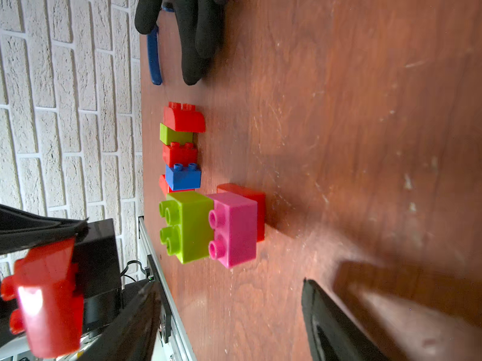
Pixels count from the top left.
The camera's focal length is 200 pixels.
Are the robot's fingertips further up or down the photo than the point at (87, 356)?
Up.
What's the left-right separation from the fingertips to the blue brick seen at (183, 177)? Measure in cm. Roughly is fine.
Left 5 centimeters.
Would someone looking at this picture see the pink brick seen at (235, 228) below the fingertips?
No.
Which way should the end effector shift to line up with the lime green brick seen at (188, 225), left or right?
Left.
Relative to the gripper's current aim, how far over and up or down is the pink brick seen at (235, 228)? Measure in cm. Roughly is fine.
Right 0 centimeters / up 2 centimeters.
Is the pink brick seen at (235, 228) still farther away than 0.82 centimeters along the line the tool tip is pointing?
Yes.
